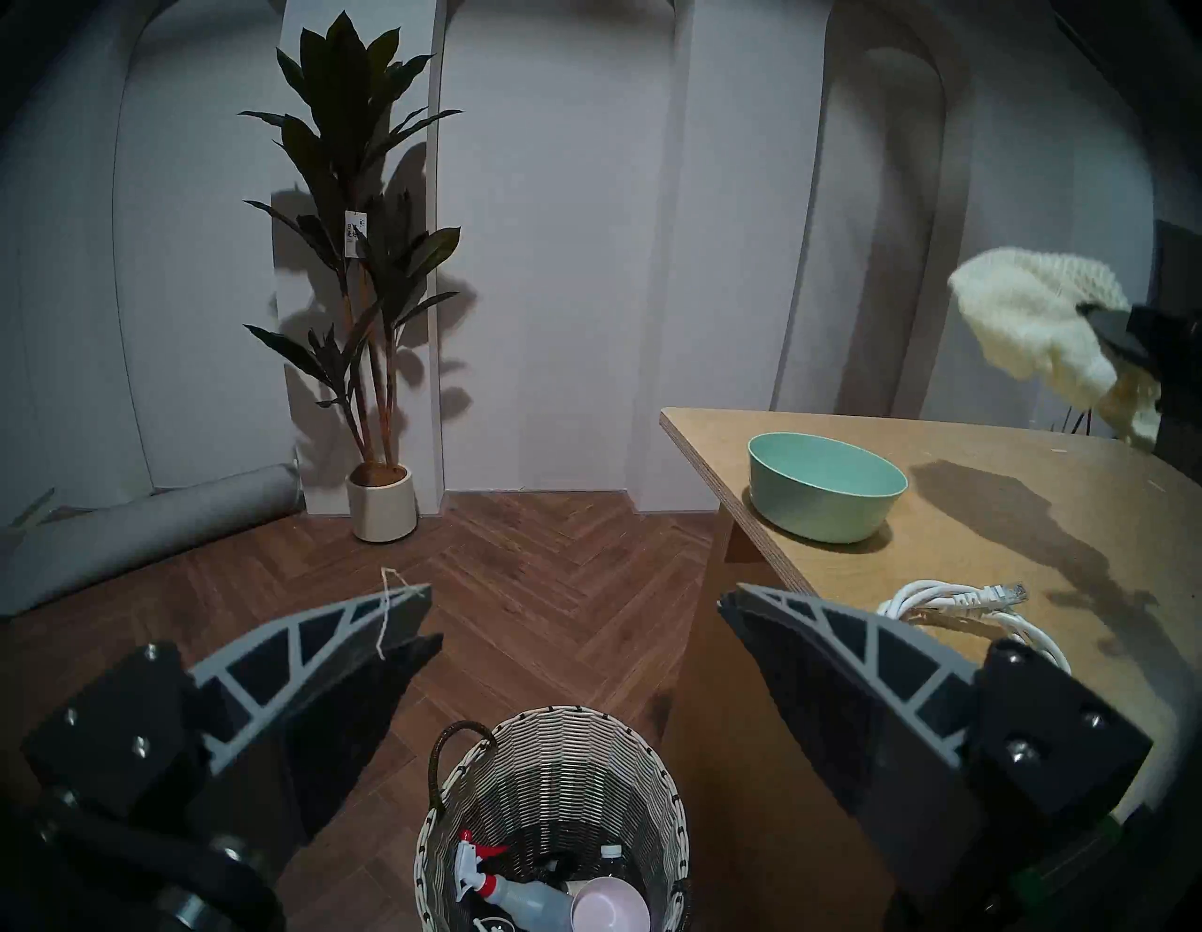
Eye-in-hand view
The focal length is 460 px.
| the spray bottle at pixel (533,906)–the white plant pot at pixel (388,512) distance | 122cm |
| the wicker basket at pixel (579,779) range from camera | 65cm |
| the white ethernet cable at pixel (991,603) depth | 21cm |
